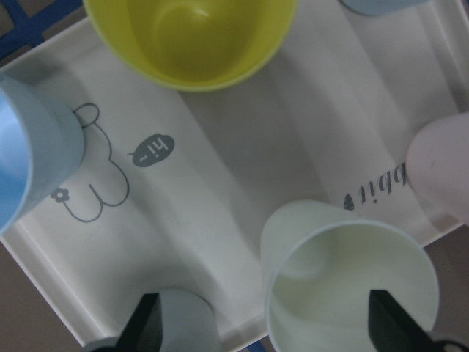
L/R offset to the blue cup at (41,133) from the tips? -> Left: 8.9 cm.
